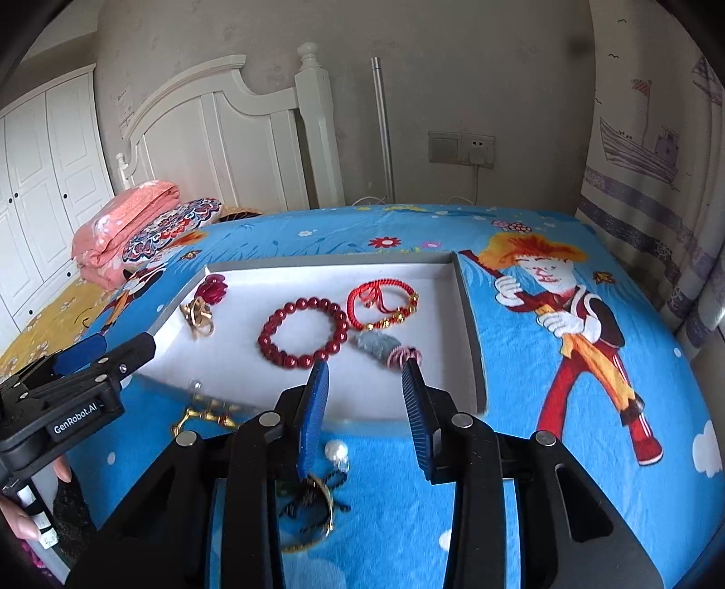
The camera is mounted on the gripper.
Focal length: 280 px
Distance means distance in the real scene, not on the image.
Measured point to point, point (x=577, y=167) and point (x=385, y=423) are 30.5 in apart.
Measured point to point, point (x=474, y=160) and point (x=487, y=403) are 26.9 in apart.
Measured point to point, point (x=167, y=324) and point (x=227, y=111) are 33.8 in apart.
